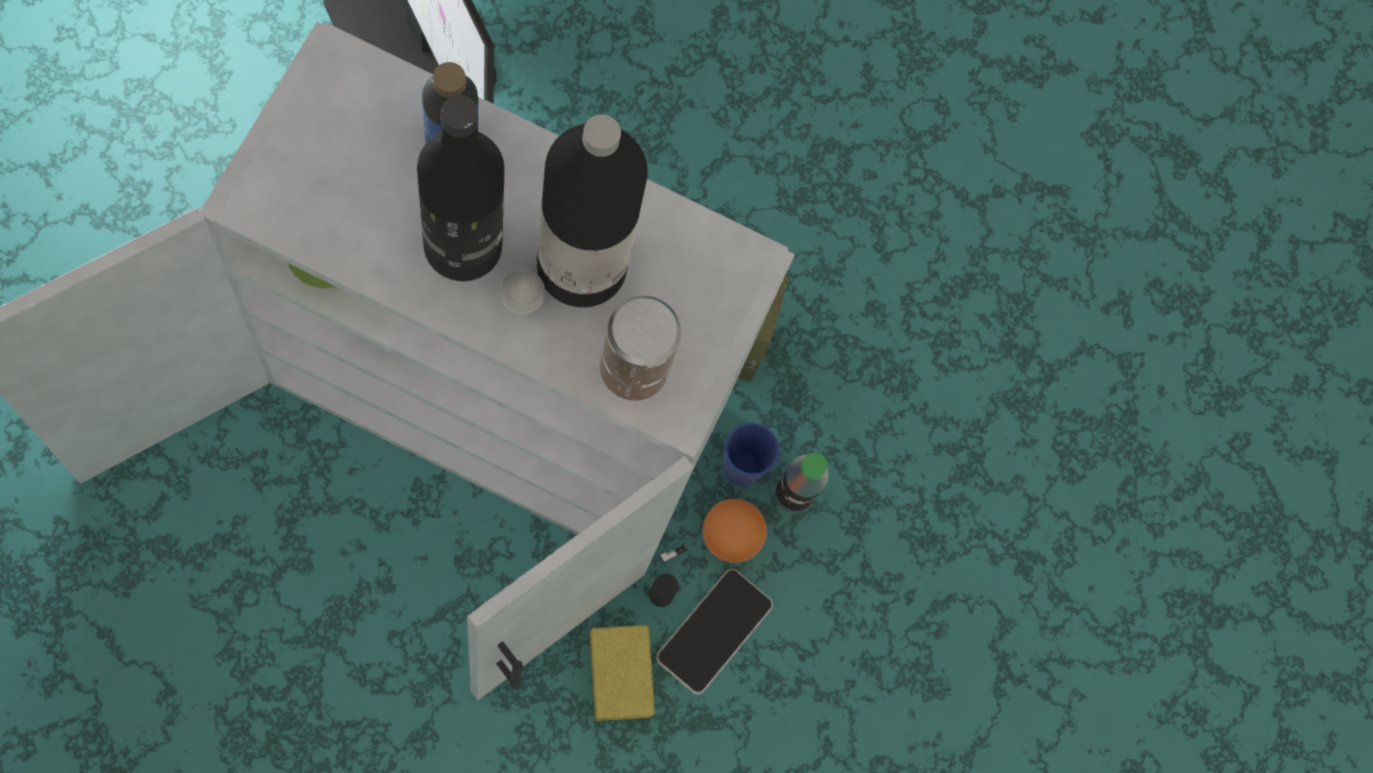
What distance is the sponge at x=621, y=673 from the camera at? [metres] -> about 2.19m
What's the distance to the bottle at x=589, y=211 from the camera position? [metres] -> about 1.54m
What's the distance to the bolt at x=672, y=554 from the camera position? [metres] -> about 2.26m
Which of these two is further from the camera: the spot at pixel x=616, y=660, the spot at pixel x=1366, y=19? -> the spot at pixel x=1366, y=19
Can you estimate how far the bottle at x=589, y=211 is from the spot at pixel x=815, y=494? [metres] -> about 0.77m
